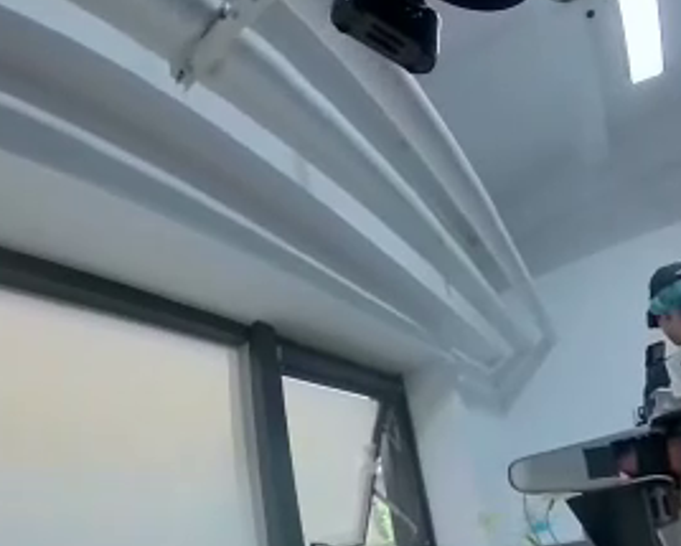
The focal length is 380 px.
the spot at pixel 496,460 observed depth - 1.84 m.
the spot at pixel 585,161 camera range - 2.71 m.
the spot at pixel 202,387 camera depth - 1.07 m.
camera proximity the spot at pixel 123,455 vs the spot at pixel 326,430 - The spot at pixel 123,455.
